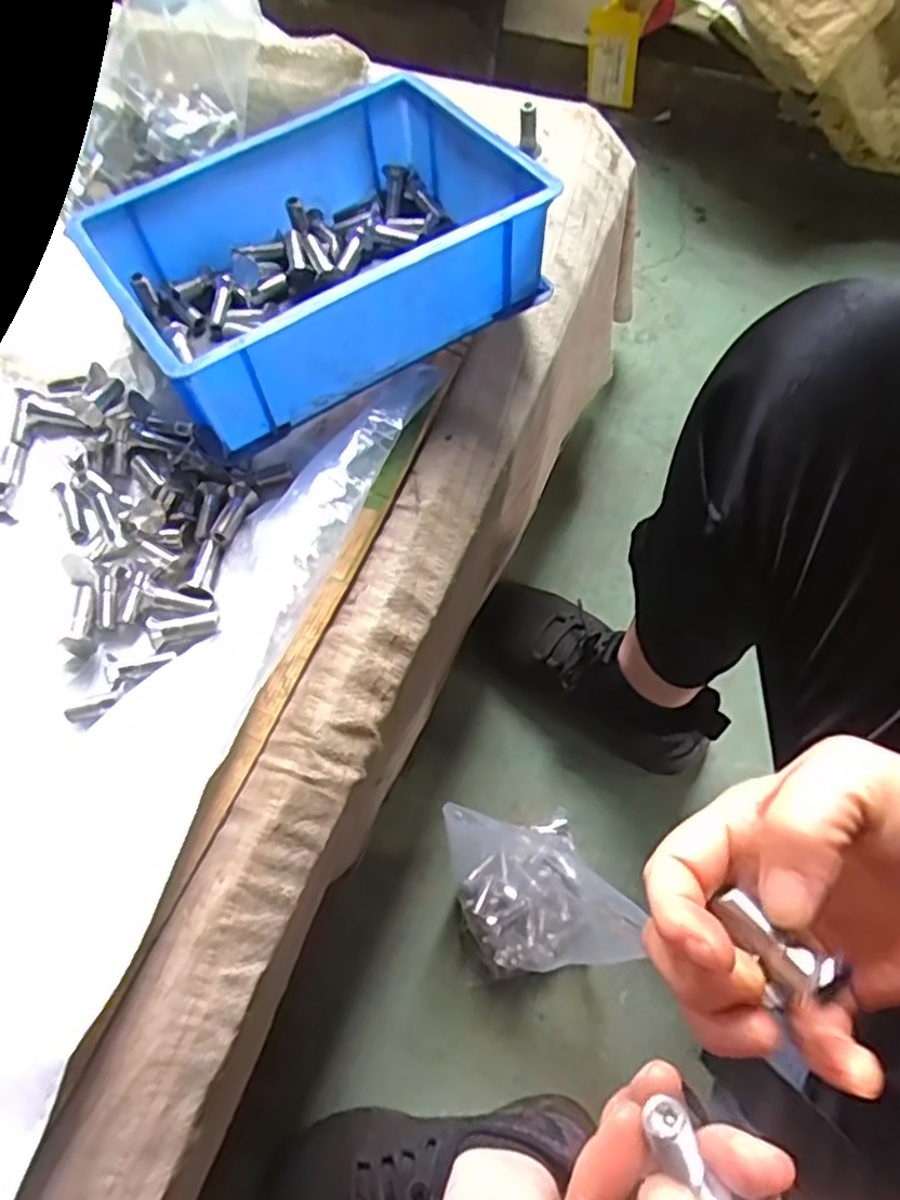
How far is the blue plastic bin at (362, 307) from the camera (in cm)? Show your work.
Endpoints: (147, 357), (538, 163)
Actual size ≈ 25.8 cm
Apparent size = √((538 − 147)² + (357 − 163)²) = 436 px
Focal length ≈ 720 px
Depth = focal length × actual size / apparent size = 720 × 25.8 / 436 = 42.6 cm
